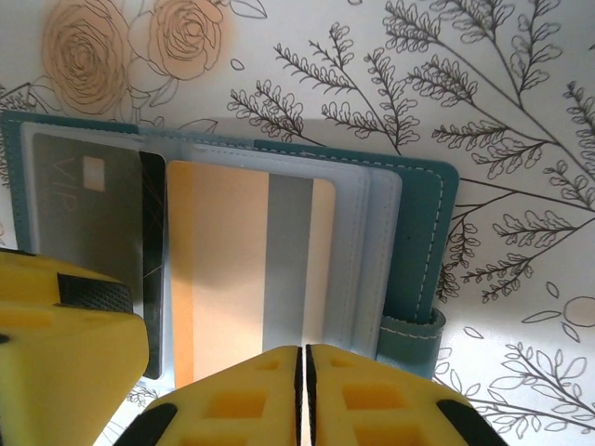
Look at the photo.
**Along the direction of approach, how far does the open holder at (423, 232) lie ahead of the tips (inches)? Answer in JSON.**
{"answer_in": 0.7}

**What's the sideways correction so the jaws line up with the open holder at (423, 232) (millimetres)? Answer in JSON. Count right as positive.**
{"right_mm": 32}

